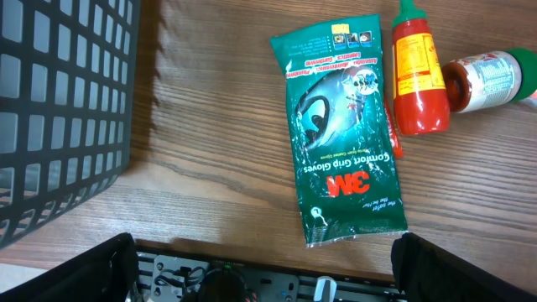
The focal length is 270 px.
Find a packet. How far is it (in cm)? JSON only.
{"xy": [329, 54], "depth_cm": 33.9}
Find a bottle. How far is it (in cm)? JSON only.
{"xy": [420, 96], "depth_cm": 32.1}
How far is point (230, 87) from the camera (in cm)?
37.9
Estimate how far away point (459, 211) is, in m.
0.385
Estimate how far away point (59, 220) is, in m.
0.393
